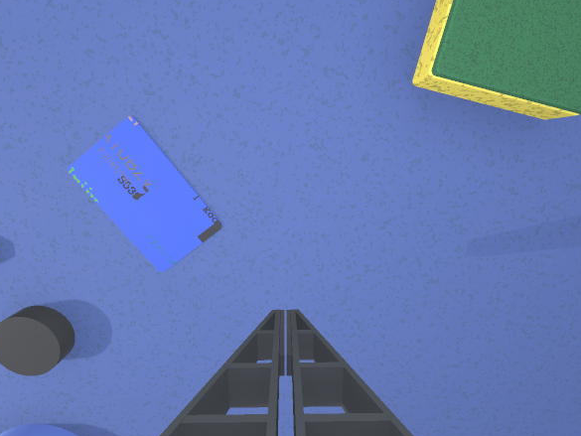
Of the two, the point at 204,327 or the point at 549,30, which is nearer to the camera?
the point at 549,30

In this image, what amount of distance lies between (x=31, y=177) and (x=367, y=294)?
9.02 inches

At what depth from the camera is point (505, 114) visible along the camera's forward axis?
172mm

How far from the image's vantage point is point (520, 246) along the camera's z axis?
0.191 m

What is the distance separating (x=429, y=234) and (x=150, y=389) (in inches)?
9.03

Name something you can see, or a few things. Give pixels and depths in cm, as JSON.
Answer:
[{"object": "cap", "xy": [32, 341], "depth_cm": 18.0}, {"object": "card", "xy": [145, 195], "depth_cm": 17.5}, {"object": "sponge", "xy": [518, 45], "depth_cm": 13.8}]

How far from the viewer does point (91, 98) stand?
0.536ft

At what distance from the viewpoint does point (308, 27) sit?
6.25 inches

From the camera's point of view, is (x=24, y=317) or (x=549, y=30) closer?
(x=549, y=30)

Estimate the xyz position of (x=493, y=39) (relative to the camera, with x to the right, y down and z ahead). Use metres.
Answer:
(0.098, -0.086, 0.137)

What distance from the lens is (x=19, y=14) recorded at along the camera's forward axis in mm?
153

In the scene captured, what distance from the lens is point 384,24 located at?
160 millimetres

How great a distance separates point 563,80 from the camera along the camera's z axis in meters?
0.142

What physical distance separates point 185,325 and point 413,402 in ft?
0.600

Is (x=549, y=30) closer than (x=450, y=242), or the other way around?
(x=549, y=30)

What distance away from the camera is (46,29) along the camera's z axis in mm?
155

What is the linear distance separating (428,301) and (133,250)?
0.205 meters

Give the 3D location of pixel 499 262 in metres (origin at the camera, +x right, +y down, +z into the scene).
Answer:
(0.143, 0.031, 0.193)
